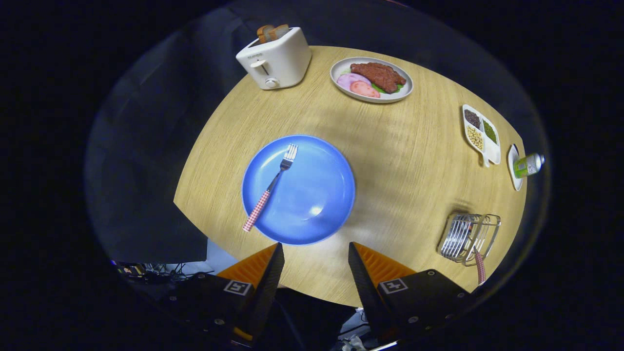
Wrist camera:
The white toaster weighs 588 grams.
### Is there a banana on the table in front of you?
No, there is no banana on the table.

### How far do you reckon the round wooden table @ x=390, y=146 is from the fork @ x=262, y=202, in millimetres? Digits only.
261

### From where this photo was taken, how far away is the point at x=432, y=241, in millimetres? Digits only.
223

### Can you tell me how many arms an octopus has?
Eight arms

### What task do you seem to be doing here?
I seem to be setting up or serving a meal at a table.

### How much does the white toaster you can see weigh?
The white toaster weighs 588 grams.

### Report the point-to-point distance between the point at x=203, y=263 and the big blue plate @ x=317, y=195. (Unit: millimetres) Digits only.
1708

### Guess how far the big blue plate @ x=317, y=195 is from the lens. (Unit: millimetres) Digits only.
283

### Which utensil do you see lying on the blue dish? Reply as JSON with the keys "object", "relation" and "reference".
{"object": "fork", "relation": "on", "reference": "blue plate"}

